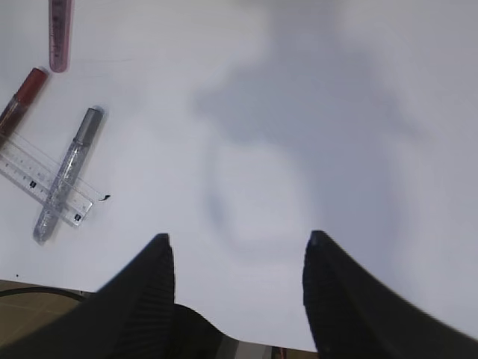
Operator: What's the distance between the gripper's fingertips and the glue pen located at column 72, row 164? (in cm) Roughly is fine. Just the number.
Robot: 25
Operator: How far away along the pointing direction is the ruler located at column 32, row 175 from the gripper fingertips? (in cm) Roughly is fine. Just the number.
Robot: 20
Operator: teleop check: sideways distance from claw to the ruler located at column 32, row 175? (in cm) Roughly is fine. Just the number. Count left as positive.
Robot: 18
